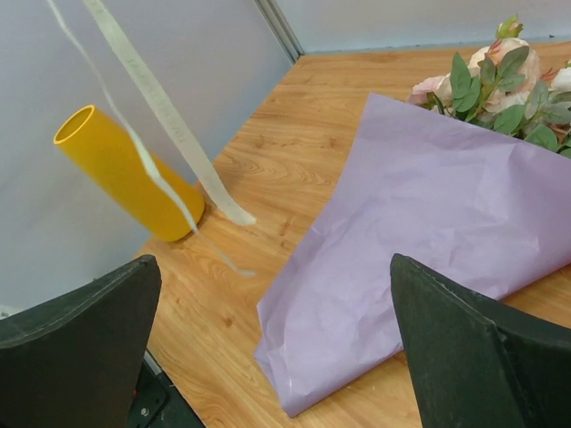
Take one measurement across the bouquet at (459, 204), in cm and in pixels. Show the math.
True size ≈ 21.6 cm
Opposite edges: (404, 102), (508, 293)
Size in pixels = √((508 - 404)² + (293 - 102)²) = 217 px
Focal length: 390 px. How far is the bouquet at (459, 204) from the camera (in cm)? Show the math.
Depth = focal length × true size / size in pixels = 390 × 21.6 / 217 = 38.8 cm
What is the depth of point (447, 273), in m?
0.381
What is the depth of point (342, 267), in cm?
43.7
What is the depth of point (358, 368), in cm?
39.4
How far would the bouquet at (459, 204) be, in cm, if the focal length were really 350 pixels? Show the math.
Depth = focal length × true size / size in pixels = 350 × 21.6 / 217 = 34.8 cm
